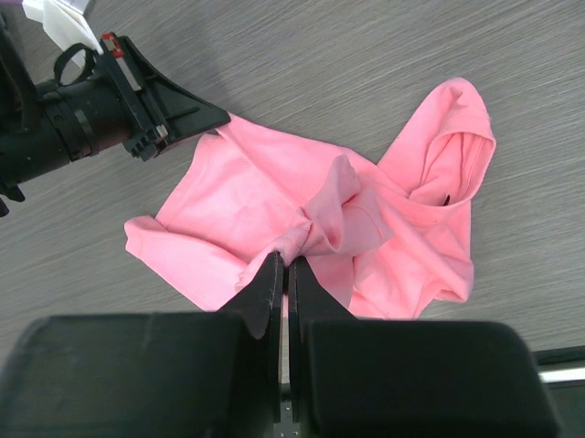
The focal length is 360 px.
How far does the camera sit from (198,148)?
429mm

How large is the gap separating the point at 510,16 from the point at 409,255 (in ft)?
0.751

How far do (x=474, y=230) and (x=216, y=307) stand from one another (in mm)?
295

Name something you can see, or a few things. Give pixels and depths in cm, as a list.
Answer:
- pink cloth (265, 205): 40.2 cm

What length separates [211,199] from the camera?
428 millimetres

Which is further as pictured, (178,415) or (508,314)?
(508,314)

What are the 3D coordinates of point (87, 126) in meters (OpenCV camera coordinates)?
(-0.165, -0.074, 0.283)

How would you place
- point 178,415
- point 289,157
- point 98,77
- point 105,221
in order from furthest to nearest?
point 105,221, point 289,157, point 98,77, point 178,415

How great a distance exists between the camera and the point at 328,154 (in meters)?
0.373

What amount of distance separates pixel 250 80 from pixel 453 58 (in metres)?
0.212

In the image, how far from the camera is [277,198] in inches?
15.61

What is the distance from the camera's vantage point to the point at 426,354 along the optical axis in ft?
0.107

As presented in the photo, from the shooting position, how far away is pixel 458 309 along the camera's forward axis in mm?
333

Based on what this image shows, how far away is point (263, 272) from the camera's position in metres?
0.117

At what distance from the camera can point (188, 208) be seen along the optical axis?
441 millimetres

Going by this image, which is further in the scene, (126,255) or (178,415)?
(126,255)

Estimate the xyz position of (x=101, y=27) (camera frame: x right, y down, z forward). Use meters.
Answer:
(-0.267, -0.265, 0.491)

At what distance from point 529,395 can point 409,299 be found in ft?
0.964
